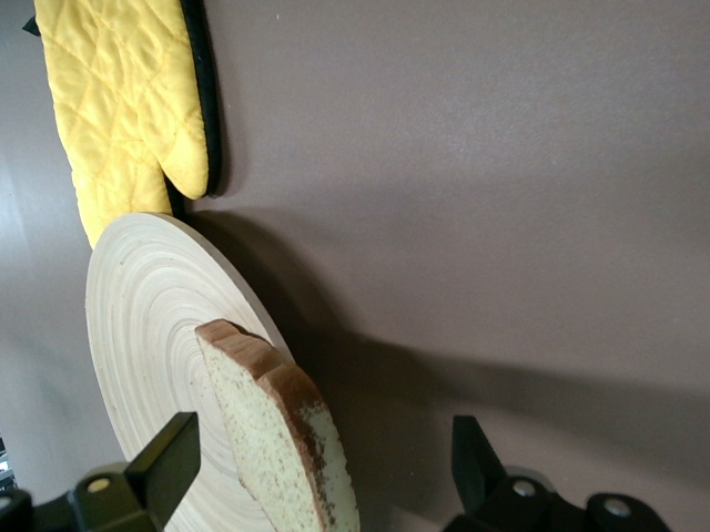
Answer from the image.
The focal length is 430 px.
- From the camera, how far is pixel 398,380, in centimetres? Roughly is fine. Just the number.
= 22
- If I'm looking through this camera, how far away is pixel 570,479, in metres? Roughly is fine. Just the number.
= 0.17
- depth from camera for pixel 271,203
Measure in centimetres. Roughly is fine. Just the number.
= 25
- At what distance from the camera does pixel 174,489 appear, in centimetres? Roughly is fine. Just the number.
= 13
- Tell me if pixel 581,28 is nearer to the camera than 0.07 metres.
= no
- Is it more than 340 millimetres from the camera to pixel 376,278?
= no
